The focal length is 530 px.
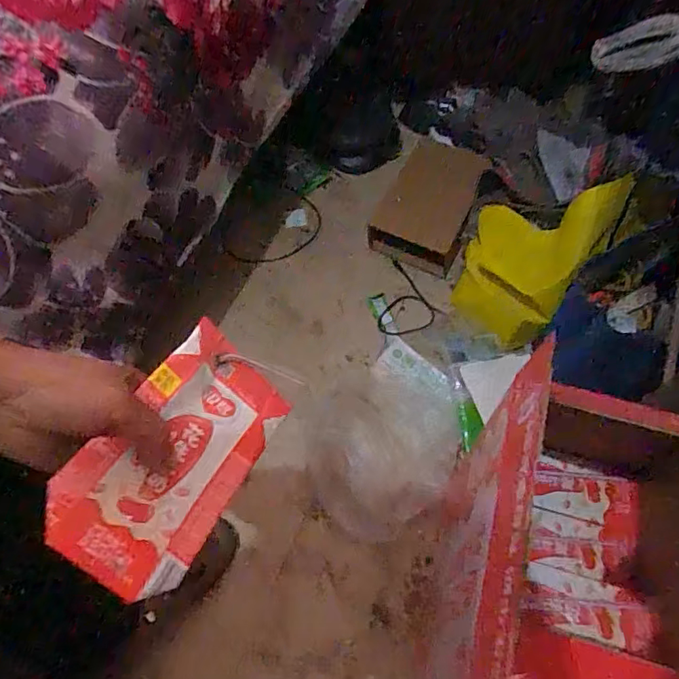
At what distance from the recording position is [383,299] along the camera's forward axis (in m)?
0.802

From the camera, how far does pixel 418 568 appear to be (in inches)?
24.27

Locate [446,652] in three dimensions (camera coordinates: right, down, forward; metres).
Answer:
(0.115, 0.339, 0.572)

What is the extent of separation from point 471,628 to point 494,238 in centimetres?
51.3

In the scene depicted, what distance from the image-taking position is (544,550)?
429mm

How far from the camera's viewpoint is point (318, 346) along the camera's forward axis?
30.36 inches

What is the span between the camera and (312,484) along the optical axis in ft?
2.169

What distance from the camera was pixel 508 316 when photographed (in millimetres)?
703

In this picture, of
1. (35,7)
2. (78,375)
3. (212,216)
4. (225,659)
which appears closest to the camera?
(78,375)

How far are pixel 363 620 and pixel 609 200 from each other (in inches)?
22.59

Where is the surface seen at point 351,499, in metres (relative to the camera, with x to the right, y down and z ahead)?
(0.015, 0.198, 0.653)

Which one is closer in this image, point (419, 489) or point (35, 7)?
point (35, 7)

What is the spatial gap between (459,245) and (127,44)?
50.9cm

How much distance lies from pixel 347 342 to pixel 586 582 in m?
0.456

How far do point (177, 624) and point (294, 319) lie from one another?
0.424 meters

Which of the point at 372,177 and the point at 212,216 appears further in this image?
the point at 372,177

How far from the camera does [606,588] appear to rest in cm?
38.1

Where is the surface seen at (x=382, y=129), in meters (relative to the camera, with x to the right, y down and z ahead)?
(0.072, -0.352, 0.883)

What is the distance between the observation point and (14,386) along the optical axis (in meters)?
0.262

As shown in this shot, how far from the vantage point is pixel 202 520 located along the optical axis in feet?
1.022

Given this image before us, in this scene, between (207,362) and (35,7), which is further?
(35,7)

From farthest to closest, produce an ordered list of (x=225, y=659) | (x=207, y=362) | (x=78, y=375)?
(x=225, y=659) > (x=207, y=362) > (x=78, y=375)

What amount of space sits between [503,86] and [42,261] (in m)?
0.615
